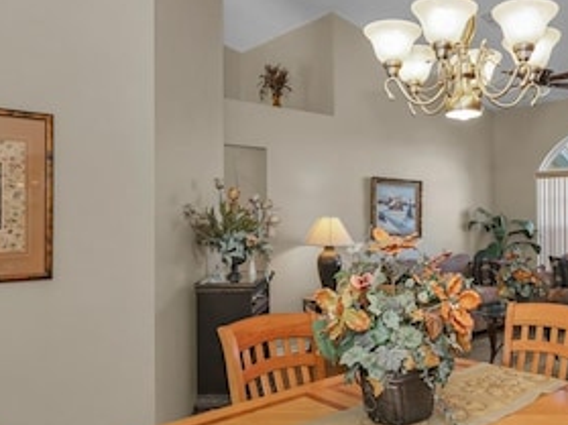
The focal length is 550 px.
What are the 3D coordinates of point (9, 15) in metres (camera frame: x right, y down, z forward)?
(-1.09, -0.79, 2.54)

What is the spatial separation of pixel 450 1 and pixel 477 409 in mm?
1553

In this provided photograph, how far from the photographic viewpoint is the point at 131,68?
2.83 m

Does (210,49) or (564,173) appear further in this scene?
(564,173)

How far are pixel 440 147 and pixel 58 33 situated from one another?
5463mm

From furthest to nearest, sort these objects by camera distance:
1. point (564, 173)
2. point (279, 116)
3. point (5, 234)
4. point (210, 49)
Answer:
point (564, 173)
point (279, 116)
point (210, 49)
point (5, 234)

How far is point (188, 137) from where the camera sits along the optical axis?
10.6ft

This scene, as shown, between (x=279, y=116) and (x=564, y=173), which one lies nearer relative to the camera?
(x=279, y=116)

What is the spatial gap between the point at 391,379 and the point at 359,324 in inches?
7.8

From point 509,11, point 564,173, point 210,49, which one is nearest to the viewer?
point 509,11

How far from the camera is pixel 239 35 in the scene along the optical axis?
6.46 meters

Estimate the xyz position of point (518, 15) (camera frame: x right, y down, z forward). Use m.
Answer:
(0.93, -0.77, 2.10)

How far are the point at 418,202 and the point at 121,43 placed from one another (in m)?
4.73

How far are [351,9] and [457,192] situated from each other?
288cm

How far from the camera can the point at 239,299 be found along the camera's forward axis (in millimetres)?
3167

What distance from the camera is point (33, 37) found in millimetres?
2589

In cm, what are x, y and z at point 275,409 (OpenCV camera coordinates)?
(-2, 61, 166)

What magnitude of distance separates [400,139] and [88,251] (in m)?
4.78

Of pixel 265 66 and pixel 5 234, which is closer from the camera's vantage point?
pixel 5 234

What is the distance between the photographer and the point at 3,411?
2.45 m

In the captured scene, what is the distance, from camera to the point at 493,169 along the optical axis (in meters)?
7.84

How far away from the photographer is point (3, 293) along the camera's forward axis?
249 centimetres

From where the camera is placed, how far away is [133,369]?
279cm
